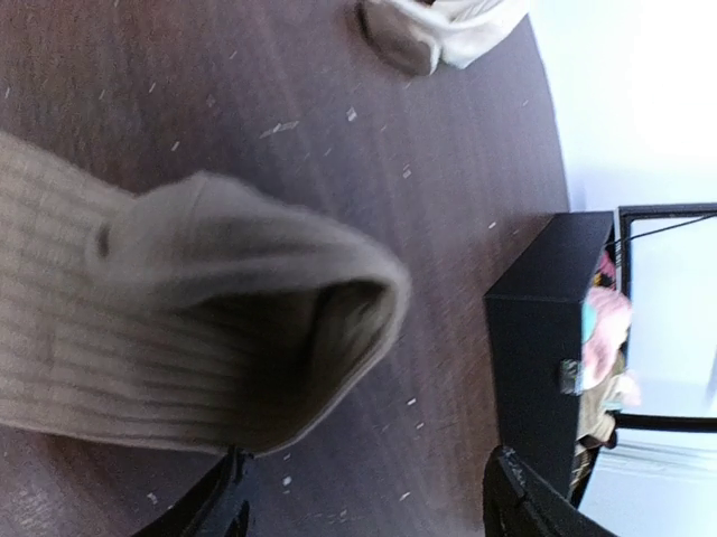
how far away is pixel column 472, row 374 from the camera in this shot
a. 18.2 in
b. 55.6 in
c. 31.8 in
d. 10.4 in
d. 10.4 in

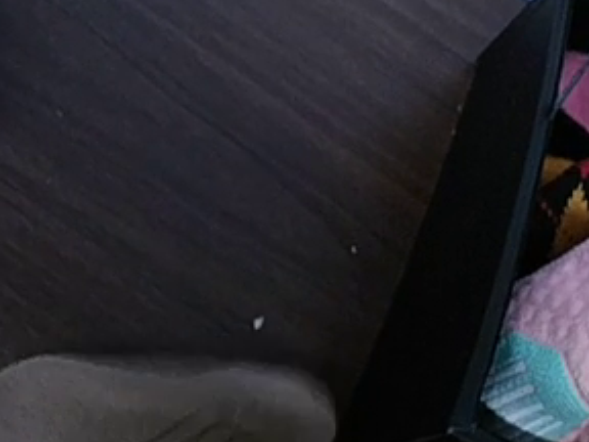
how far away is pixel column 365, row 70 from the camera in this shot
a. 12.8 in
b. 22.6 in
a. 12.8 in

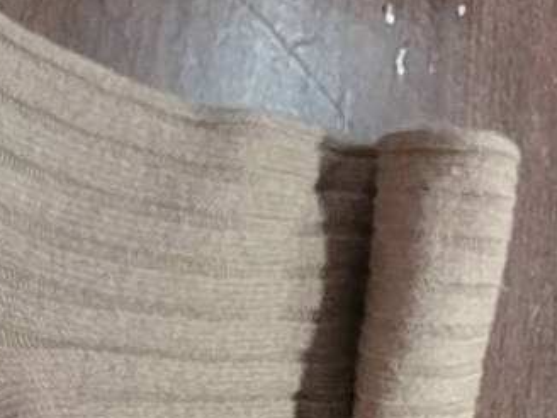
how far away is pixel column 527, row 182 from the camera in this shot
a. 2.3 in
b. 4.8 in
b. 4.8 in

